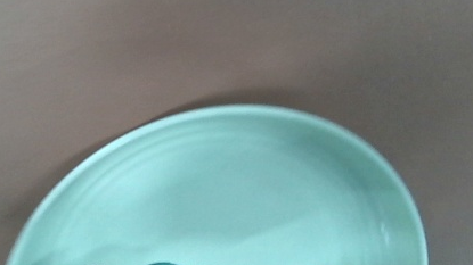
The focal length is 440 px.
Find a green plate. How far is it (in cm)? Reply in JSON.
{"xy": [268, 195], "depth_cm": 21.2}
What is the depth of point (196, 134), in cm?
19.3
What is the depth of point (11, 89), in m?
0.185
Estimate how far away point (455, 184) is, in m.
0.229
